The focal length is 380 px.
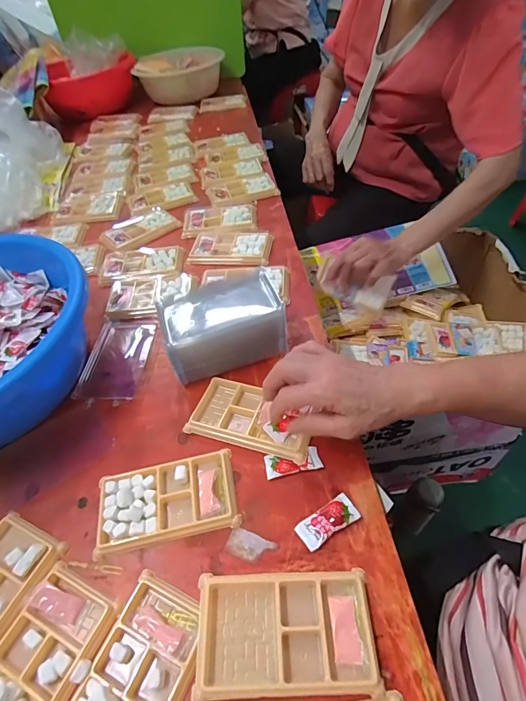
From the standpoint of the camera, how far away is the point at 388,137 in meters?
0.873

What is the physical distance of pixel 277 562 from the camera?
0.339m

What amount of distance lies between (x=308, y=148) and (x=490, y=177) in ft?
1.431

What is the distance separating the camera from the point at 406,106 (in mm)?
793

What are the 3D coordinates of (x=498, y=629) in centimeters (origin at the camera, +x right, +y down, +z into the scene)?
(17.1, 20.3, 27.6)

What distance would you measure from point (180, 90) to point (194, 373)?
107.0 cm

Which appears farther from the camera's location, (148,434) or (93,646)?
(148,434)

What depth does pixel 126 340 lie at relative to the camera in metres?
0.550

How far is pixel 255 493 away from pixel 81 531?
0.572ft

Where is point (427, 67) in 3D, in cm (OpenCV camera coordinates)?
(30.7, -52.8, 71.2)

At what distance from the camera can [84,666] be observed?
0.293 m

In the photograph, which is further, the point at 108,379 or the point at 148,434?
the point at 108,379

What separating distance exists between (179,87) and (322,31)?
4.624 feet

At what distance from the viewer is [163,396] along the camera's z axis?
465mm

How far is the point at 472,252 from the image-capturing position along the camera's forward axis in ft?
2.686

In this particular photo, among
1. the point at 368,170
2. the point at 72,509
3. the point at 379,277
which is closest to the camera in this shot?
the point at 72,509

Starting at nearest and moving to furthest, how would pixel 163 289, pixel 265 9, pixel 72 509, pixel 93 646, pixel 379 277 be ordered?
1. pixel 93 646
2. pixel 72 509
3. pixel 163 289
4. pixel 379 277
5. pixel 265 9

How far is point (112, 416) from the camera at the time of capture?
17.95 inches

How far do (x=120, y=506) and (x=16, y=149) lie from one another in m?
0.903

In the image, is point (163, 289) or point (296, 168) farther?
point (296, 168)

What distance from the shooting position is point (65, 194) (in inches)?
32.75

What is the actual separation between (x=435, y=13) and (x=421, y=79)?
11.2cm

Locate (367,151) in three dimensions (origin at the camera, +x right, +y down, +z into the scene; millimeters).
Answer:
(248, -470, 901)
